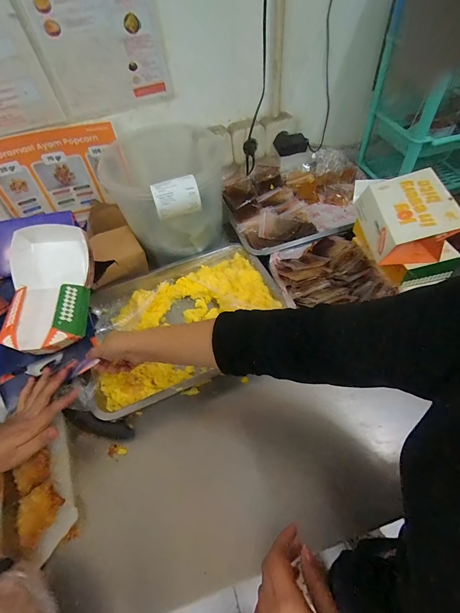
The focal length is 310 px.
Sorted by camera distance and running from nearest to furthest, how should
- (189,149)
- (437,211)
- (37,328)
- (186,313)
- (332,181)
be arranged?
(37,328)
(437,211)
(186,313)
(189,149)
(332,181)

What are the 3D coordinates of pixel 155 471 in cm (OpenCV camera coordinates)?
(-13.0, 28.9, 54.4)

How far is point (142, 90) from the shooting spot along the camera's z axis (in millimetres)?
662

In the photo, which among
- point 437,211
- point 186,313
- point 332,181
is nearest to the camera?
point 437,211

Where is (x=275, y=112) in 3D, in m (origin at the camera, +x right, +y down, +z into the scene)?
(0.111, -0.472, 0.757)

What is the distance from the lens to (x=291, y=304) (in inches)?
23.64

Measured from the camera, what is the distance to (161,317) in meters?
0.660

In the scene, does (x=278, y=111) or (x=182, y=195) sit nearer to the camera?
(x=182, y=195)

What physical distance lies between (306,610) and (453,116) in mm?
1047

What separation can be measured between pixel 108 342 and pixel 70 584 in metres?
0.336

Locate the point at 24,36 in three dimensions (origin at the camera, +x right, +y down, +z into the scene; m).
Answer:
(-0.365, -0.479, 0.551)

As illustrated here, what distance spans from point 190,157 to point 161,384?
54.7 cm

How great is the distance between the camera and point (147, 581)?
1.516ft

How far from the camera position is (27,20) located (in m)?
0.537

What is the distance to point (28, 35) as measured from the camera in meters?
0.551

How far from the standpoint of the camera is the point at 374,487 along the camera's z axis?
0.502 m

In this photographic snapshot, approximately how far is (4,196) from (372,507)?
98.0 cm

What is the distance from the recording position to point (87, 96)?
0.639m

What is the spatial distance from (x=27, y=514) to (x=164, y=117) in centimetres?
77.2

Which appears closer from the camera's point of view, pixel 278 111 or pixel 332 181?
pixel 278 111

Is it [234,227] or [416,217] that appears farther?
[234,227]

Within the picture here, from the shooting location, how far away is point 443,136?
2.195ft

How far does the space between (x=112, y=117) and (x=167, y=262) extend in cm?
32.7
